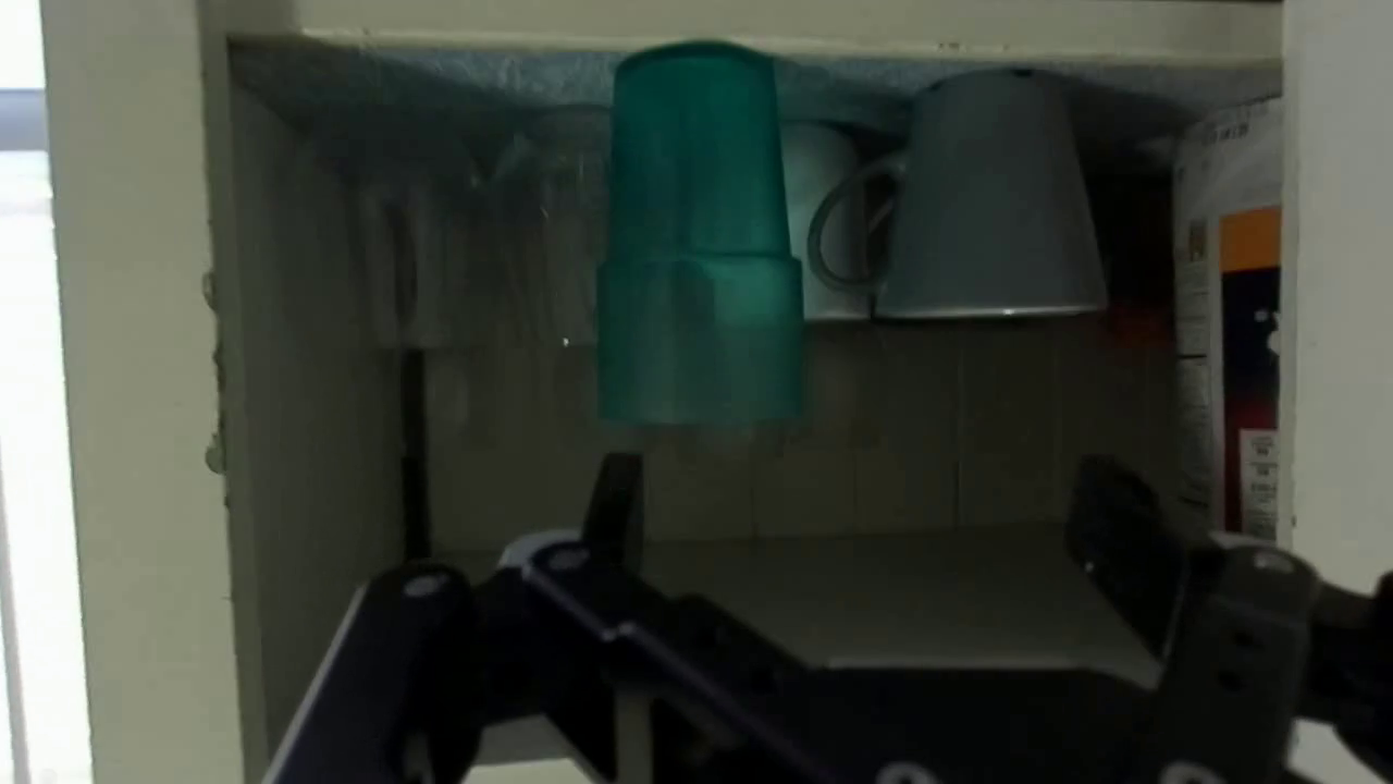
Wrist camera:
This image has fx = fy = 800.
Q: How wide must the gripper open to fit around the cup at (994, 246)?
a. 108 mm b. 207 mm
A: a. 108 mm
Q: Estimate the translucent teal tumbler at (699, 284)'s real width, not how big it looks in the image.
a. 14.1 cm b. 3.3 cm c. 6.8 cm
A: c. 6.8 cm
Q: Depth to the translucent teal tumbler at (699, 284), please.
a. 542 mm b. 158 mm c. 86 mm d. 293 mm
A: d. 293 mm
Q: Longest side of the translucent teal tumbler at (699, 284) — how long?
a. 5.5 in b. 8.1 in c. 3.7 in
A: a. 5.5 in
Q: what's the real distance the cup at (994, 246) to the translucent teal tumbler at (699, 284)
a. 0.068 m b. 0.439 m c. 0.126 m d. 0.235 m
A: c. 0.126 m
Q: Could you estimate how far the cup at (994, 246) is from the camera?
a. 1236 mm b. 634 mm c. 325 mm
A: c. 325 mm
